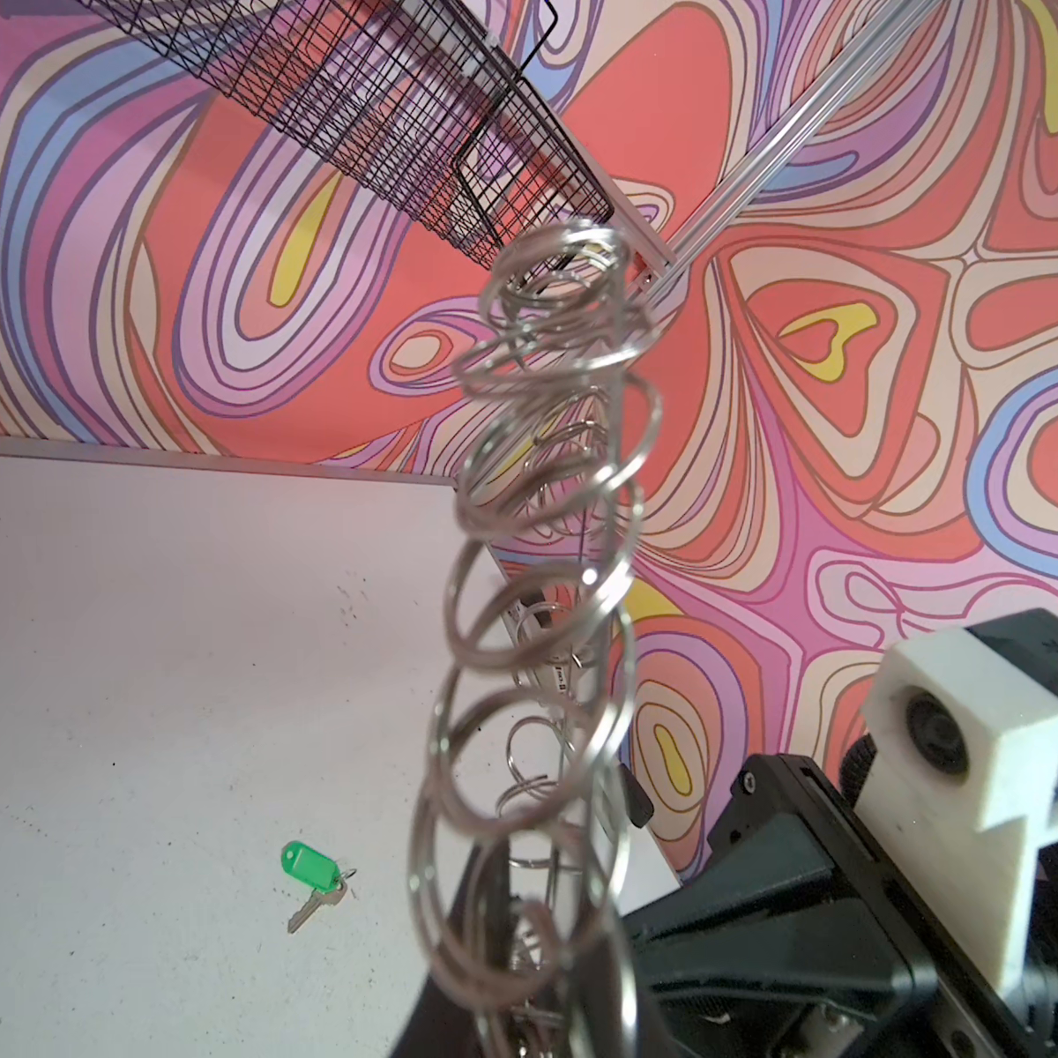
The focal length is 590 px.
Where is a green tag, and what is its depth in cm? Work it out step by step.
Location: (308, 865)
Edges: (282, 852), (339, 882)
Apparent size = sqrt((339 - 282)^2 + (882 - 852)^2) = 64 px
Real size: about 5.0 cm
Distance from the camera = focal length * real size / apparent size = 590 * 5.0 / 64 = 46.1 cm
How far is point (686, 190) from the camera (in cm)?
76.1
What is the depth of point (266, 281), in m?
0.550
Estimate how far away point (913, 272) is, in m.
0.688
